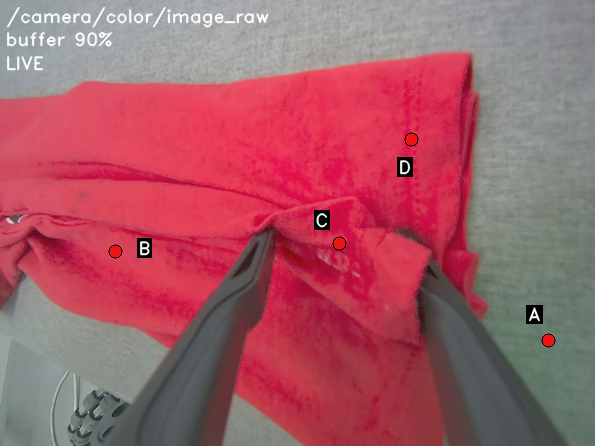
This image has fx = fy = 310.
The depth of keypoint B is 0.16 m.
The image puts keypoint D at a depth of 0.09 m.
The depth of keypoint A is 0.08 m.
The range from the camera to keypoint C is 0.10 m.
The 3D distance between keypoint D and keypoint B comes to 0.15 m.
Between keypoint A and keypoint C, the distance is 0.07 m.
